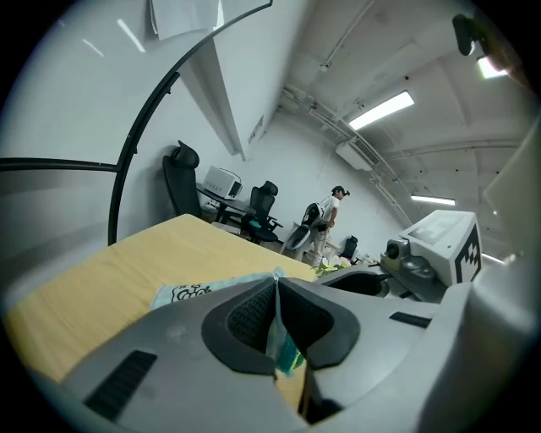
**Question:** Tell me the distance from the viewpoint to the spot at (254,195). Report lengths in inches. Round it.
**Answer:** 77 in

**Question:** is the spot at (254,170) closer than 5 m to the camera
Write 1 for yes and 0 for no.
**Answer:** 1

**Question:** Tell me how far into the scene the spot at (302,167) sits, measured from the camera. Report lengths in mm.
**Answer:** 2983 mm

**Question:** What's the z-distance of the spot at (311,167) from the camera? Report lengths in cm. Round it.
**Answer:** 302 cm

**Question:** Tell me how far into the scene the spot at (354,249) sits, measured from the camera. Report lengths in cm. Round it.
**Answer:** 346 cm

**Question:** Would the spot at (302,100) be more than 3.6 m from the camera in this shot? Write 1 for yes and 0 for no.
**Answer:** 0

